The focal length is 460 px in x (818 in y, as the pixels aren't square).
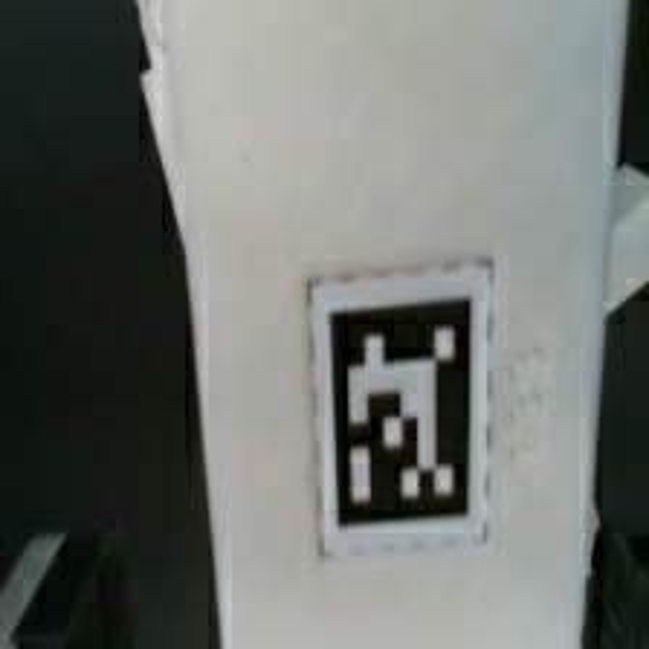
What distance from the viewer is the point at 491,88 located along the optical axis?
6.0cm

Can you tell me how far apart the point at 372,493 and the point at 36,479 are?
0.277m

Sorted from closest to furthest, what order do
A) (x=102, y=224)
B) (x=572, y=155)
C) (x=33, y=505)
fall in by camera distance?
(x=572, y=155), (x=102, y=224), (x=33, y=505)

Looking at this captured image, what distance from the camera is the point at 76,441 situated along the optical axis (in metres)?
0.269

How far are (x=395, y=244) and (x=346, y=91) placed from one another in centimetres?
1.4

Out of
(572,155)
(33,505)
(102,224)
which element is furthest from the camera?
(33,505)

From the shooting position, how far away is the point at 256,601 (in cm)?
7.5

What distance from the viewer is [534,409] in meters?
0.067

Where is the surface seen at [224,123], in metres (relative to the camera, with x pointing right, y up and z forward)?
(-0.015, 0.015, 0.064)

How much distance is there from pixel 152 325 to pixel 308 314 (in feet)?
0.686

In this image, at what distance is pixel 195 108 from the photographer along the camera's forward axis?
0.064 m

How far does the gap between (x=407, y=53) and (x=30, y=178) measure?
0.247m

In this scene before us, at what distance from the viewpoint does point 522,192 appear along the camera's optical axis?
62 mm

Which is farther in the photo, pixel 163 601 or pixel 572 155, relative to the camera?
pixel 163 601

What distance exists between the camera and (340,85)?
2.46 inches

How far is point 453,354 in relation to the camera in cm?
6.6

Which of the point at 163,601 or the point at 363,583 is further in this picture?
the point at 163,601

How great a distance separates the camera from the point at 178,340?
0.254 metres

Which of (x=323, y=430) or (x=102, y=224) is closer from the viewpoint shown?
(x=323, y=430)

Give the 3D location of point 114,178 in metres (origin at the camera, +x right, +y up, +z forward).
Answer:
(-0.111, 0.041, 0.238)

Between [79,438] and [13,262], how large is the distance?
66 millimetres

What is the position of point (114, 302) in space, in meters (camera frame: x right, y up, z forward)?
(-0.118, 0.005, 0.252)

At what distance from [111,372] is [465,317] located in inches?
9.53
